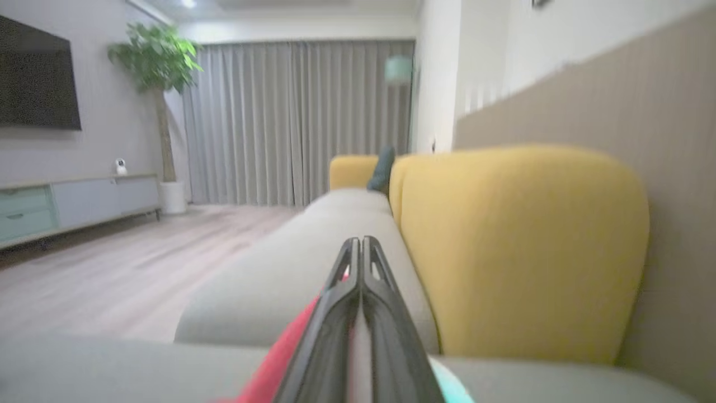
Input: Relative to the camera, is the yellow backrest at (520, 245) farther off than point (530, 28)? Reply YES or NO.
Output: NO.
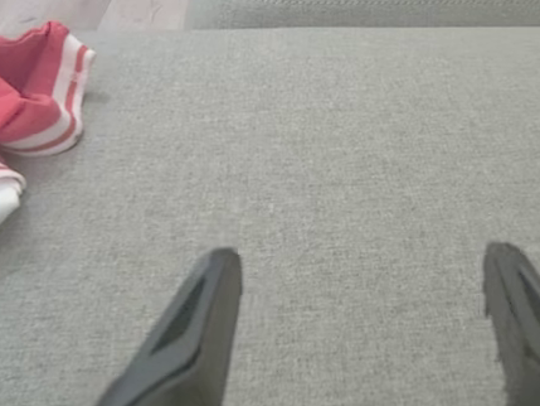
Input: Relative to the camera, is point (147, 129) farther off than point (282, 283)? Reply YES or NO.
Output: YES.
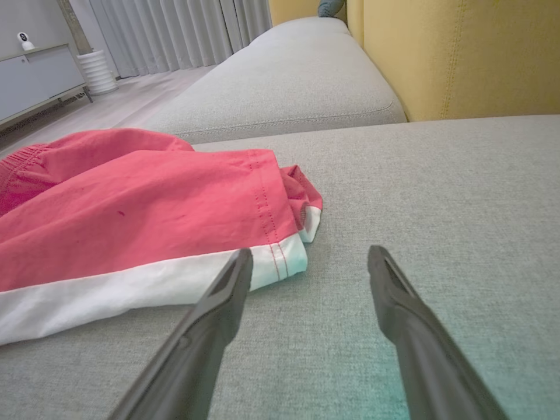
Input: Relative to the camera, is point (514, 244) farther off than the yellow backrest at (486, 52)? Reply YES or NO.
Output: NO.
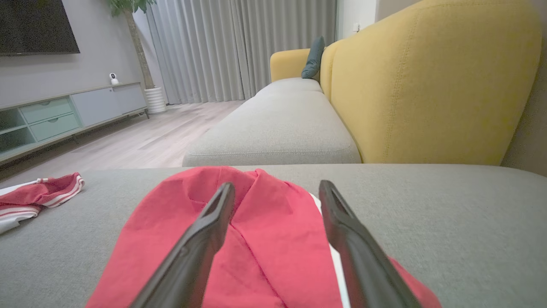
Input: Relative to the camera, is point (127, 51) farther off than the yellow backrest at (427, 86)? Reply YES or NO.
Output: YES.
